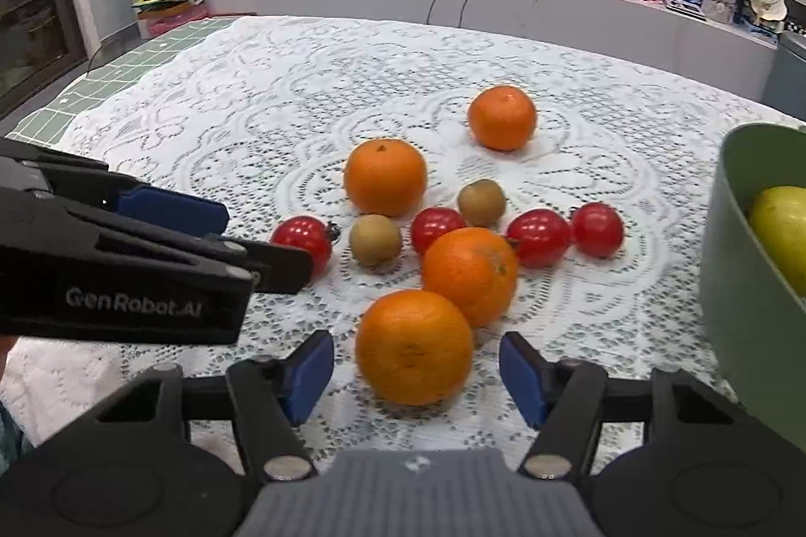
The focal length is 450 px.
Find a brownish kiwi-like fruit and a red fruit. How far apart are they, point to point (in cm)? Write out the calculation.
Brownish kiwi-like fruit: at (374, 235), depth ≈ 21.5 cm
Red fruit: at (538, 235), depth ≈ 21.4 cm
Gap in the image plane ≈ 8.1 cm
Depth gap = 21.5 − 21.4 = 0.1 cm
Distance = √(gap in the image plane² + depth gap²) = √(8.1² + 0.1²) = 8.1 cm
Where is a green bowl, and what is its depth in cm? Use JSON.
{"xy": [788, 374], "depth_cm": 11.1}
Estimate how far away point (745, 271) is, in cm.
13.0
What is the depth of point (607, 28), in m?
1.296
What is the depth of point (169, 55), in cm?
51.9
